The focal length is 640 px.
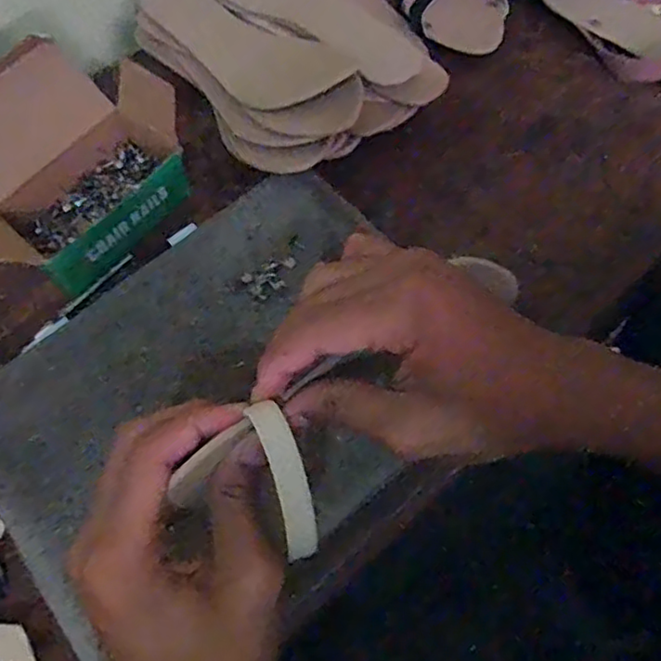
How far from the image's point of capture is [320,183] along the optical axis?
0.46 meters

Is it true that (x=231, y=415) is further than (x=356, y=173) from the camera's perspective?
No

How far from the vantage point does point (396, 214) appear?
47.4 cm

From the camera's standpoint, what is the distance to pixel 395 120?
0.47 metres

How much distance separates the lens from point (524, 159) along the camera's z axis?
47.6cm

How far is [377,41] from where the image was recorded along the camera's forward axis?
47.9cm

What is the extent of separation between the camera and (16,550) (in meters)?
0.37

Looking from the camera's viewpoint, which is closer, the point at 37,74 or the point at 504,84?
the point at 37,74

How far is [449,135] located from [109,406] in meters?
0.31

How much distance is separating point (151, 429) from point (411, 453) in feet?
0.34

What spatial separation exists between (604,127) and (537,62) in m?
0.08

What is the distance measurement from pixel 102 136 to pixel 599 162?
1.204 ft

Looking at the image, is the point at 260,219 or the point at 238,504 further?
the point at 260,219

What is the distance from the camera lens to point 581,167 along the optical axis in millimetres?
465

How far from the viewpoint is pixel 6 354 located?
1.378 feet

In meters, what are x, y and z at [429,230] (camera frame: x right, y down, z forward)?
(0.073, -0.074, 0.471)

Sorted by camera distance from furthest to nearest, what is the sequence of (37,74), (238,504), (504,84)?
(504,84) > (37,74) > (238,504)

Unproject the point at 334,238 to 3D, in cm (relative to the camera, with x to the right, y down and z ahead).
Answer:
(0.3, -6.4, 43.9)

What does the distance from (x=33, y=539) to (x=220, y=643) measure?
17.4 cm

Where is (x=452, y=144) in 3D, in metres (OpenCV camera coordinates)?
(0.093, -0.142, 0.482)

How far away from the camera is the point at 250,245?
0.44 meters

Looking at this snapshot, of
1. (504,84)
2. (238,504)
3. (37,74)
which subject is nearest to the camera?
(238,504)
